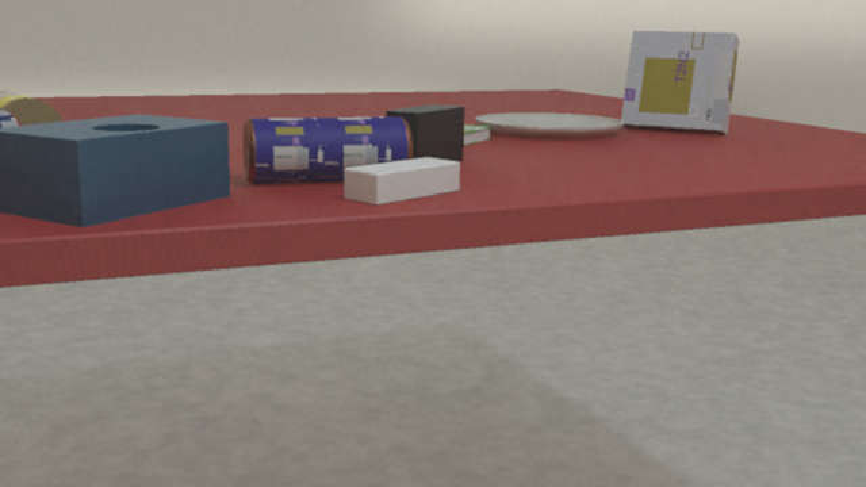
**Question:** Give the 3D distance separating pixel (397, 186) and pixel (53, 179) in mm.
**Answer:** 239

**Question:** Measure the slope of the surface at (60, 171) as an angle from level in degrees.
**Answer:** 90

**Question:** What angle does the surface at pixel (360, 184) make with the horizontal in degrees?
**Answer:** 90

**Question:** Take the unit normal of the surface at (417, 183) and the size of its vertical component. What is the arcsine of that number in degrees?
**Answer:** 0

